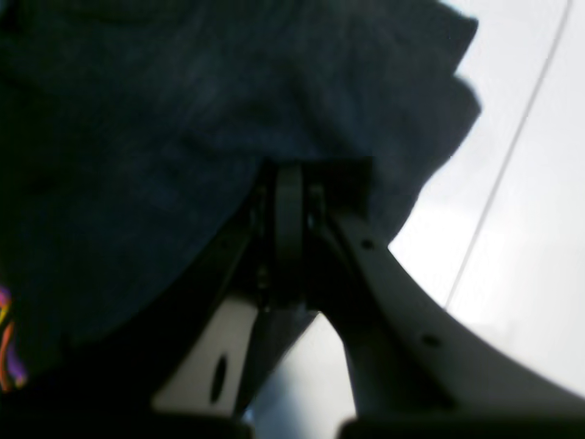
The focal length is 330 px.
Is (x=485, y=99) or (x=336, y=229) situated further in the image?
(x=485, y=99)

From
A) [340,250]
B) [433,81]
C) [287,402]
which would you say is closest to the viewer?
[340,250]

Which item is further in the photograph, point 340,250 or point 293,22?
point 293,22

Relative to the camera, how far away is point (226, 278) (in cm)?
7.2

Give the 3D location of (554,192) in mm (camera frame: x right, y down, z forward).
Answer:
(97, -10, 122)

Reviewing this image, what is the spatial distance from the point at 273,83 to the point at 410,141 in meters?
0.052

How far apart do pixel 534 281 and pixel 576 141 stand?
54 mm

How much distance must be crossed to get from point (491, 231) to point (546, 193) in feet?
0.076

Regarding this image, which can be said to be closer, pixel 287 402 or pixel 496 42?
pixel 496 42

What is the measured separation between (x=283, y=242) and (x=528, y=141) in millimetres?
99

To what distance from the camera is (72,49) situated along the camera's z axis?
0.131 meters

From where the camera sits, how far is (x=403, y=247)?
134 mm

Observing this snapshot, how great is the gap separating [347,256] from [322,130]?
5.6cm

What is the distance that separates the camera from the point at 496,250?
13.0 centimetres

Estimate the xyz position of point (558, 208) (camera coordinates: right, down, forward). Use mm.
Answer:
(99, -4, 123)

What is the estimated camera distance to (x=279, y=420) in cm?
16.6

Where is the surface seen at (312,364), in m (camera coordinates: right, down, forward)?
(0.009, 0.067, 0.154)

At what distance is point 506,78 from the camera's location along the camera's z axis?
0.116m

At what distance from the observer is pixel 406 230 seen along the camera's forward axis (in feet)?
0.436

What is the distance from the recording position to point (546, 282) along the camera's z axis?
12.9 centimetres

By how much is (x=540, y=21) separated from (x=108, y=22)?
0.504 feet

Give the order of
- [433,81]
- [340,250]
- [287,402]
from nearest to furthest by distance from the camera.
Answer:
[340,250] → [433,81] → [287,402]

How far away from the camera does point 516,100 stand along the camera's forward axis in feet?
0.383
